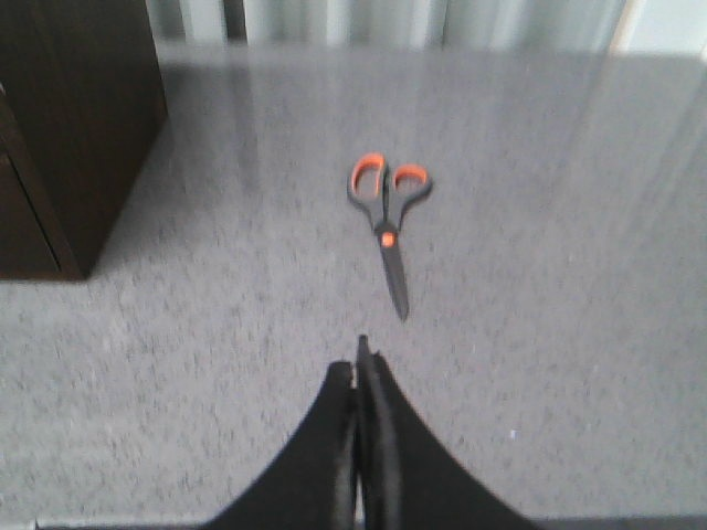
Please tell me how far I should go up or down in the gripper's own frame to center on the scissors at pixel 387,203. 2.3 in down
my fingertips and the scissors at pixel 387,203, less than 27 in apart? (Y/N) Y
